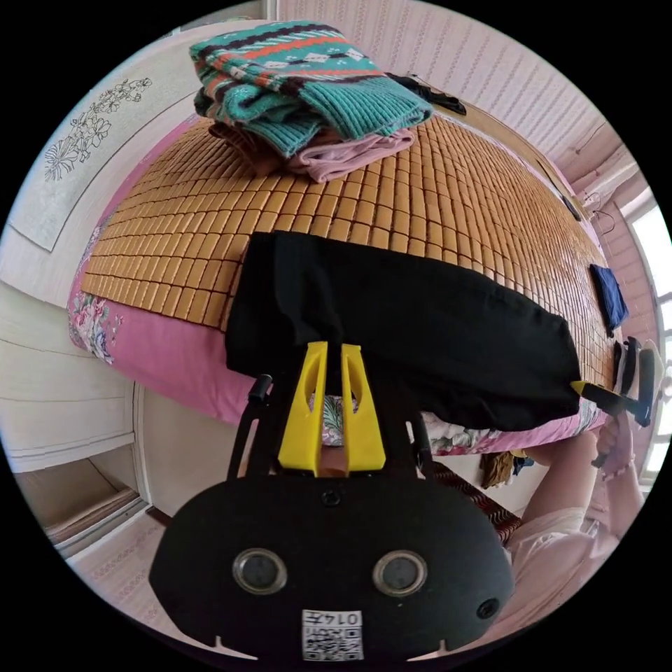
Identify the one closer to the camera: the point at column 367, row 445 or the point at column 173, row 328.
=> The point at column 367, row 445
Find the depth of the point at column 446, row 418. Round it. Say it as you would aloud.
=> Eight inches
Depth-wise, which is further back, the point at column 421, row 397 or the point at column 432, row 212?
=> The point at column 432, row 212
